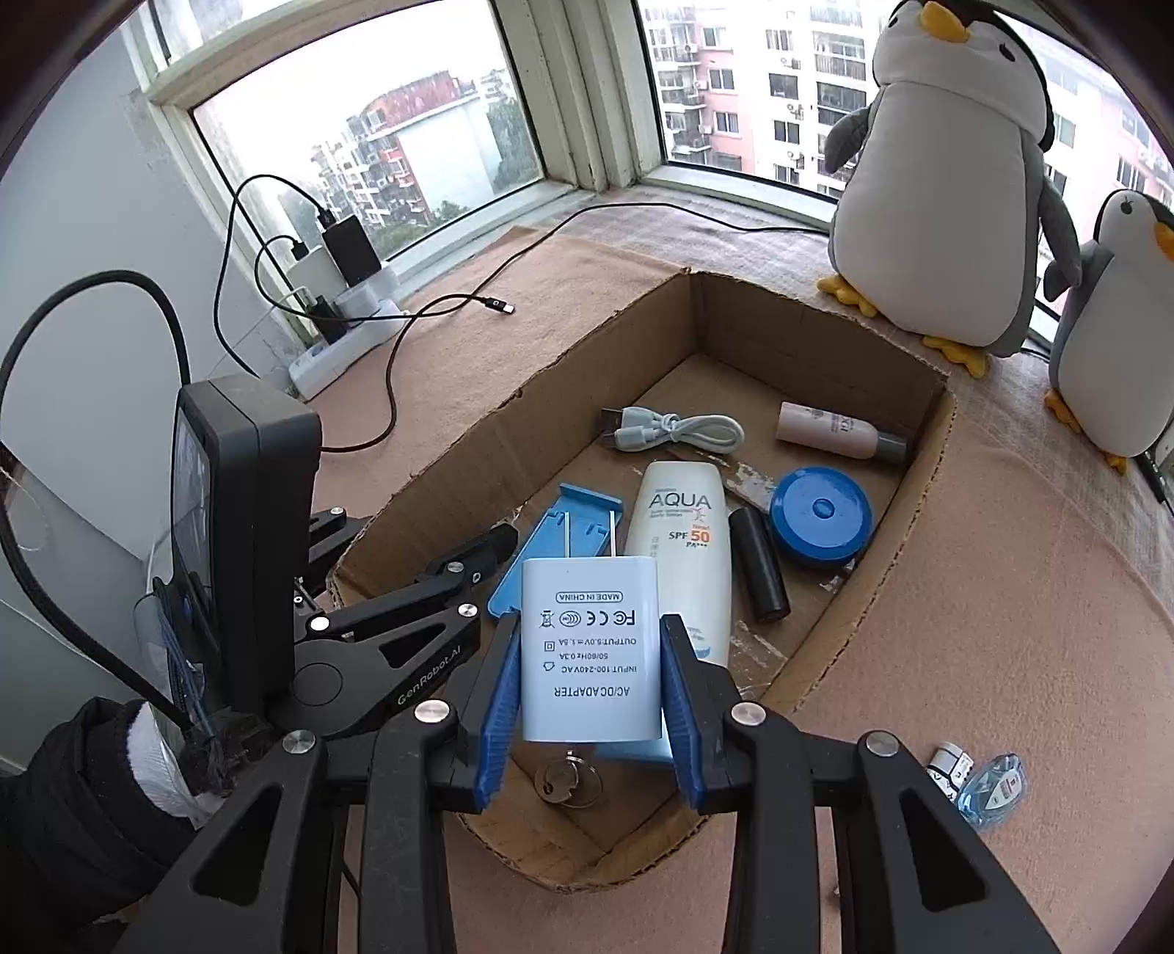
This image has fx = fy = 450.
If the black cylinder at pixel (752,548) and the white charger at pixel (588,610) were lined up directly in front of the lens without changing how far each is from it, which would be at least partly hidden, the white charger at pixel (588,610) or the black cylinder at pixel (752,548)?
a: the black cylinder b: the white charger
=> a
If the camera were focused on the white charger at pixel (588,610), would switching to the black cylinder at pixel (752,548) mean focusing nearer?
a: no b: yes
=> a
